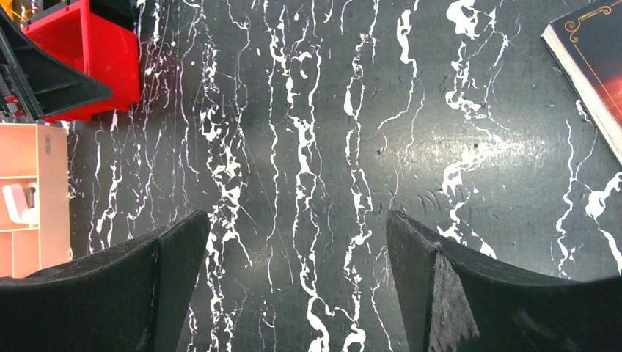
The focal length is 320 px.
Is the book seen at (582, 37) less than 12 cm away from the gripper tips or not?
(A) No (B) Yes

(A) No

